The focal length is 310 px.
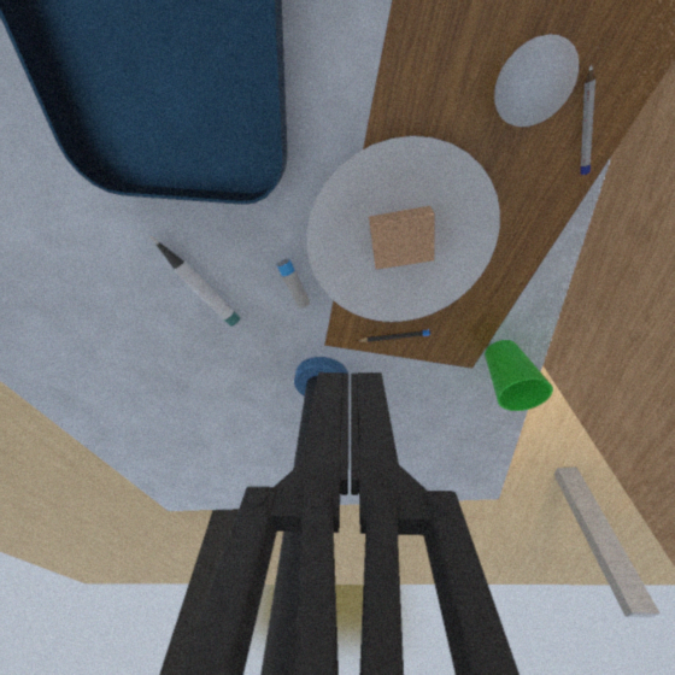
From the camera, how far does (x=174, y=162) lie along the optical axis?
12.61 inches

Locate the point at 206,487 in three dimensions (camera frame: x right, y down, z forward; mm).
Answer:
(-344, 394, 817)

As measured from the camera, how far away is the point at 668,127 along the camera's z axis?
1.814ft

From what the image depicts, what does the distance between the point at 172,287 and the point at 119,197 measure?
11.8 centimetres

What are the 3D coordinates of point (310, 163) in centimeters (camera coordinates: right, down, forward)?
(-2.8, -17.9, 31.9)

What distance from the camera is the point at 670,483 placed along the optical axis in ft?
2.080

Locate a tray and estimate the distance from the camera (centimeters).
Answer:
(160, 92), 28.4 centimeters

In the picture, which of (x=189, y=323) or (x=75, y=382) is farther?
(x=75, y=382)

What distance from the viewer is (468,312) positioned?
0.428 m

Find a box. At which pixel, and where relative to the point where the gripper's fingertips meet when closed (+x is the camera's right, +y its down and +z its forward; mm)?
(403,238), offset (66, -123, 218)

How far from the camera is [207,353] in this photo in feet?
1.642

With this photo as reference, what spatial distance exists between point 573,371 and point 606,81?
2.846 feet

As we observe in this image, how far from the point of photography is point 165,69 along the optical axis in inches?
10.76

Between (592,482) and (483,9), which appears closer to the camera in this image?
(483,9)

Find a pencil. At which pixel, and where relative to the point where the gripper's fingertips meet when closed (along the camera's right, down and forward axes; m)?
[395, 336], offset (0.080, -0.017, 0.336)

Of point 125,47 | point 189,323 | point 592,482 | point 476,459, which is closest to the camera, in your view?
point 125,47

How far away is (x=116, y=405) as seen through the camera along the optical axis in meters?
0.600

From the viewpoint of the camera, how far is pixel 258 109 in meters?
0.289

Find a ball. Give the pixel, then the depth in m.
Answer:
(536, 80), 0.228 m

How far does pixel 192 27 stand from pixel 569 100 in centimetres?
33.0

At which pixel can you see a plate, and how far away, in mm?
(395,189), 327 mm

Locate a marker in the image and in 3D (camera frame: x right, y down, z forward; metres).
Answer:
[199,285], at (-0.177, -0.067, 0.399)

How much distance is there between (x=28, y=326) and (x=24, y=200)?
0.219 meters
